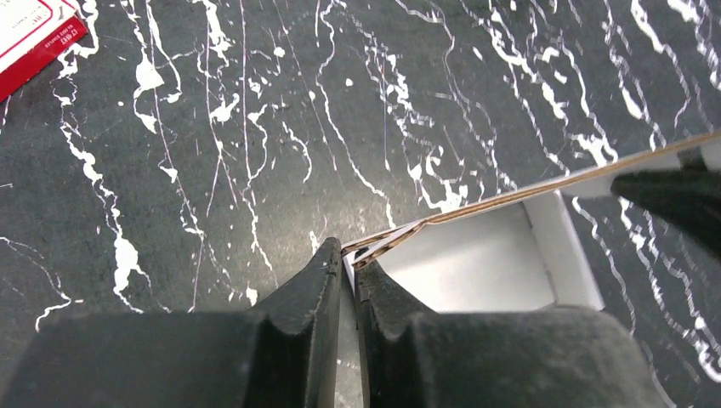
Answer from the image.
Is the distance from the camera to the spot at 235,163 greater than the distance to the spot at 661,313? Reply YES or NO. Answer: NO
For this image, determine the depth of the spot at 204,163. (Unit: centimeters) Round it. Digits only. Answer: 21
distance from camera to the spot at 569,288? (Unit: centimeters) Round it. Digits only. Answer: 24
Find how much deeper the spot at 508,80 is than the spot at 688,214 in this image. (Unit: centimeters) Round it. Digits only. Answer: 12
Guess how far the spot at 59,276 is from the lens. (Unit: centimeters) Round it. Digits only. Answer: 18
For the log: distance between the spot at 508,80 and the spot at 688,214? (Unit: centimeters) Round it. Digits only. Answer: 15
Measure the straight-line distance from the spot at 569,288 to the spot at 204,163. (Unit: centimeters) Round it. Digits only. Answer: 24
